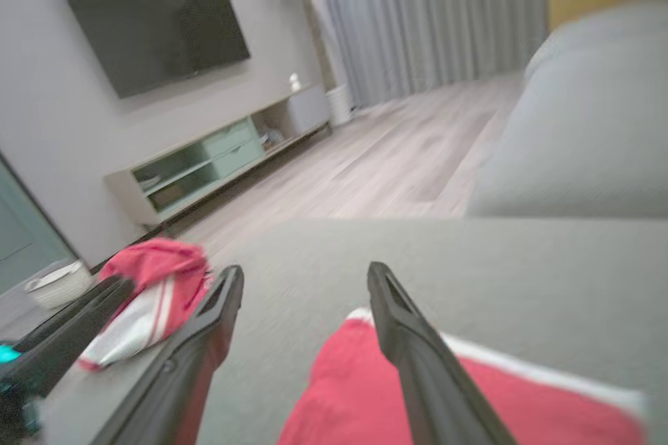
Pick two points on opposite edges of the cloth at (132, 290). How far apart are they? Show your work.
Real size ≈ 12.7 cm
Endpoints: (114, 256), (159, 341)
Size in pixels = √((159 - 114)² + (341 - 256)²) = 96 px
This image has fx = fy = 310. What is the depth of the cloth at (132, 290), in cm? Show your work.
Distance = focal length × real size / size in pixels = 310 × 12.7 / 96 = 41.0 cm
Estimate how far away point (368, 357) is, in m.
0.180
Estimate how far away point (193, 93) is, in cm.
238.6
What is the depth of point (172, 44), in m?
2.158
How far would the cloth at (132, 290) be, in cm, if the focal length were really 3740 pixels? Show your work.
Distance = focal length × real size / size in pixels = 3740 × 12.7 / 96 = 494.8 cm
